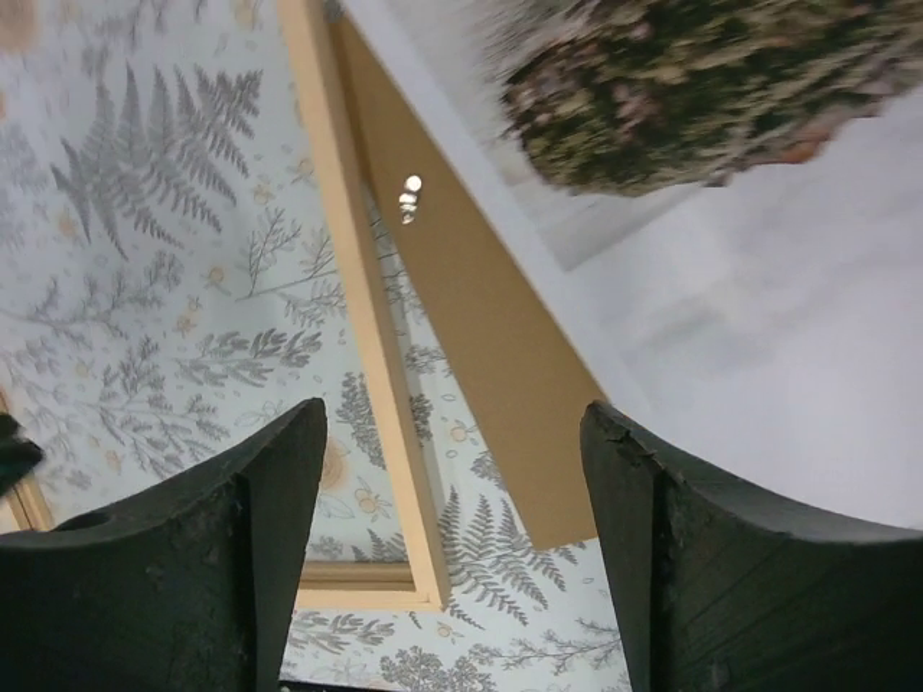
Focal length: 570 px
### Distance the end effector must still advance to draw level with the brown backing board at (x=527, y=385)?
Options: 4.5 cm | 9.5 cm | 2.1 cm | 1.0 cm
9.5 cm

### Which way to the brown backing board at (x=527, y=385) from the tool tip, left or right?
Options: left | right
right

